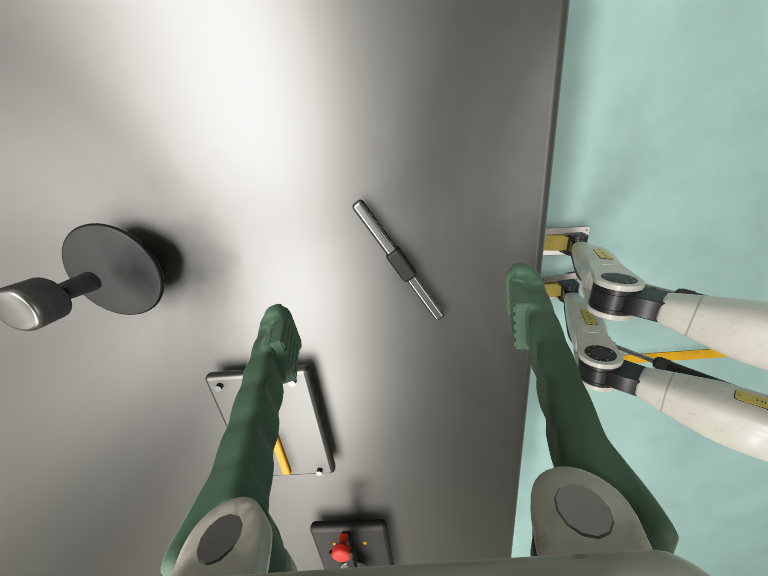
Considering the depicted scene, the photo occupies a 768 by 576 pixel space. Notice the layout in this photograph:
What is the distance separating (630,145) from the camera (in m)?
0.999

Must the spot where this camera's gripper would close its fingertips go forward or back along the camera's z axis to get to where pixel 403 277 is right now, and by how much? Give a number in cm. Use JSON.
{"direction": "forward", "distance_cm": 11.6}

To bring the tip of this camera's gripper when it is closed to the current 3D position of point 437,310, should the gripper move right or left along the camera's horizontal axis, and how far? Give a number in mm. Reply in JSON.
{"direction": "right", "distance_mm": 49}

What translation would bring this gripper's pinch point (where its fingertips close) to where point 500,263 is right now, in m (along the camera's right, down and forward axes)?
(0.111, -0.037, 0.123)

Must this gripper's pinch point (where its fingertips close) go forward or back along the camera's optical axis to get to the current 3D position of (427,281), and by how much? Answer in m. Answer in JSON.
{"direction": "forward", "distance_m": 0.133}

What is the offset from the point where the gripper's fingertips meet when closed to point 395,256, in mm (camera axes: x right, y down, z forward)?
(3, -42, 108)

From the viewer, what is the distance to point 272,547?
0.226 ft

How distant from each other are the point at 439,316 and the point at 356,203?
0.471ft

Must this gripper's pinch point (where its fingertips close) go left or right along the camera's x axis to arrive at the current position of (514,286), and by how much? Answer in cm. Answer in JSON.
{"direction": "right", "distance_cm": 5.7}

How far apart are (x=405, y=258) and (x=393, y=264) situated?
1.3 cm

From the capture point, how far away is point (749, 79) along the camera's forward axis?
91.6cm

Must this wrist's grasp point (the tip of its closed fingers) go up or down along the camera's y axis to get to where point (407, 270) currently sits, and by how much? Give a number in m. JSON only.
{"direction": "up", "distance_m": 0.029}

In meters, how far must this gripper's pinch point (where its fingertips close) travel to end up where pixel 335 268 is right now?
0.147

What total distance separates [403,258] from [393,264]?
0.038 ft

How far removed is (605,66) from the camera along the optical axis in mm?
915

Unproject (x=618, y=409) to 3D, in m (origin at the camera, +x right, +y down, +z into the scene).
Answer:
(1.175, 0.609, 1.464)

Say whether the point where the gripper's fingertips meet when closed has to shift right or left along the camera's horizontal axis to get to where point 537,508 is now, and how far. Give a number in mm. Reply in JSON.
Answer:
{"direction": "right", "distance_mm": 23}

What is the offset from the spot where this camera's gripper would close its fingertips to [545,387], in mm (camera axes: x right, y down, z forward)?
(45, 20, -82)

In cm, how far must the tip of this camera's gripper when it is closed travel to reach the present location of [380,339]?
17.2

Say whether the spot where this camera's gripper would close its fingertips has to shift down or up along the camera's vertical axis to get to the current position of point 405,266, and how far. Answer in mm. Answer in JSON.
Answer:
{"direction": "up", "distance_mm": 33}
